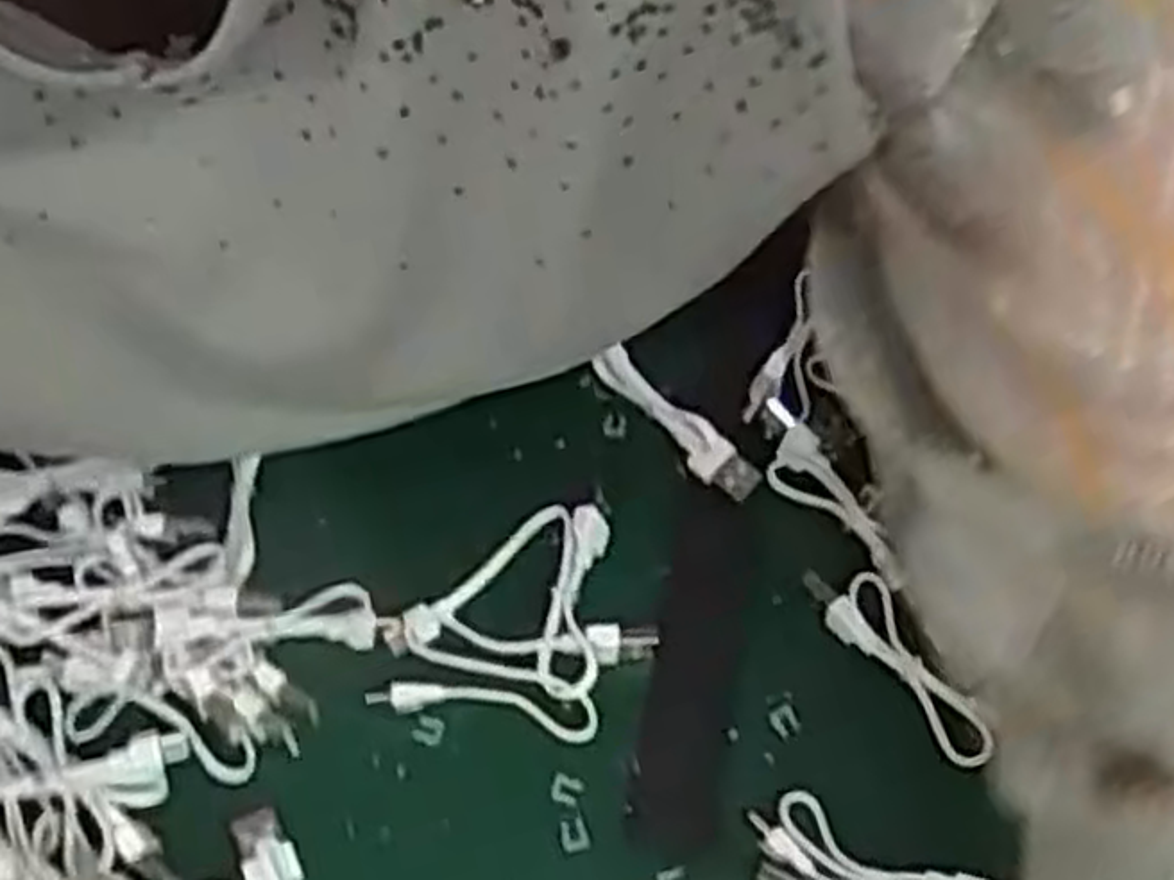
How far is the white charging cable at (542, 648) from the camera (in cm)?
40.5
